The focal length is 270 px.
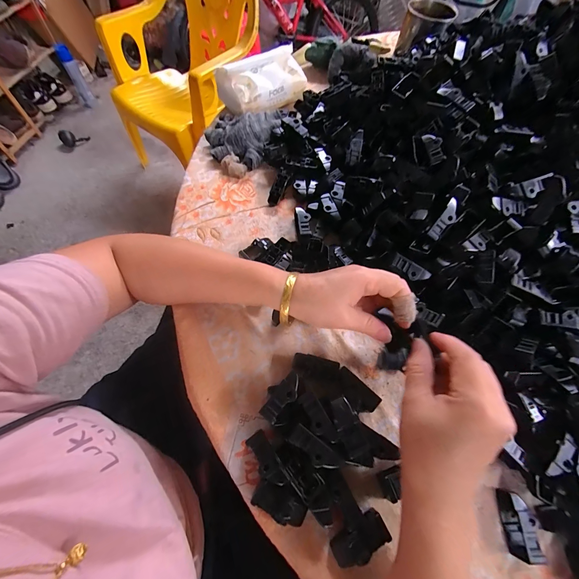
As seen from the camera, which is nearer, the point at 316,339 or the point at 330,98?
the point at 316,339

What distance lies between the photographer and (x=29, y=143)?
129.5 cm

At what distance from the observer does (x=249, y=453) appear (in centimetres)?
26.6

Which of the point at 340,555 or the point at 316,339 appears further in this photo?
the point at 316,339

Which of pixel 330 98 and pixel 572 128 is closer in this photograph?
pixel 572 128

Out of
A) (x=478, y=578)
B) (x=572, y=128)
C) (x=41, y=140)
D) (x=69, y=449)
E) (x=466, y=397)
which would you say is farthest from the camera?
(x=41, y=140)

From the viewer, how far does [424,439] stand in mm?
193

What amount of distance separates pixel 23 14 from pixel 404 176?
6.010ft

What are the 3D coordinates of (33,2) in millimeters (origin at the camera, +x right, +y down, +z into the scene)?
(-1081, -1212, 1147)

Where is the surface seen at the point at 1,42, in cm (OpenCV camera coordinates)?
(-121.8, -104.4, 114.9)

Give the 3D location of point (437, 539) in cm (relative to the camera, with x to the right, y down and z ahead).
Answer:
(9.8, 16.6, 18.0)

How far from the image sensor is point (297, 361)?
11.26 inches

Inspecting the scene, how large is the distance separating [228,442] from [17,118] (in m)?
1.886

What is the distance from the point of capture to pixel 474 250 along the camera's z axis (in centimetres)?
28.5

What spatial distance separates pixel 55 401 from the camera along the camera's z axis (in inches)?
9.25

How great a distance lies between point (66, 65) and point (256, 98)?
1.494 metres

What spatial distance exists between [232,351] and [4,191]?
1.596 meters

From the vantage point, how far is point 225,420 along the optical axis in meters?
0.275

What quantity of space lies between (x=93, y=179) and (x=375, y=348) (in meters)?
1.539

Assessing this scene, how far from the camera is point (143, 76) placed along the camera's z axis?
1119mm

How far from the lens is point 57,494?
18.2cm

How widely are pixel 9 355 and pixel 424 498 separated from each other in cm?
30.3

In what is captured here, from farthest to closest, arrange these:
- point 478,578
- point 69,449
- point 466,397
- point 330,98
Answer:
1. point 330,98
2. point 478,578
3. point 69,449
4. point 466,397
